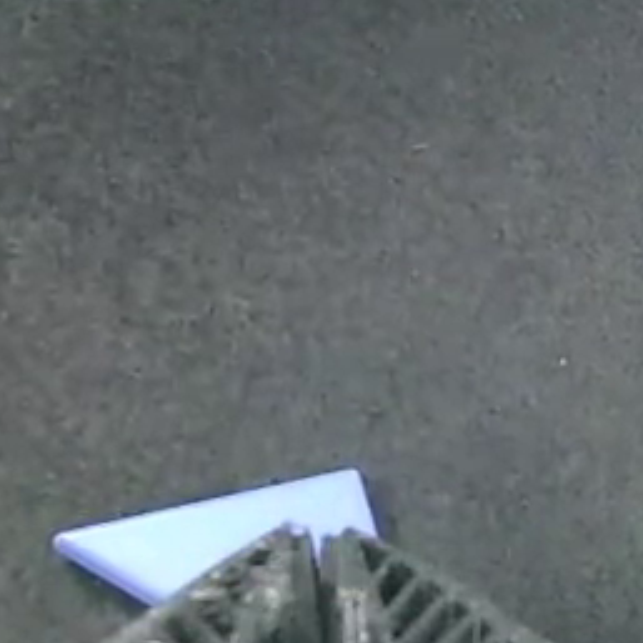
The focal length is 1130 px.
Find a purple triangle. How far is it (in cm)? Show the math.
Pixel: (183, 536)
Opposite edges: (87, 572), (370, 509)
Apparent span = √((370 − 87)² + (572 − 509)²) = 290 px
Real span ≈ 4.4 cm
Depth = focal length × real span / apparent span = 1130 × 4.4 / 290 = 17.1 cm
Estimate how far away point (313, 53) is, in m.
0.22
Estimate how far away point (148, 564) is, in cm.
17.2
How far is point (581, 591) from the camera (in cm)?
19.3
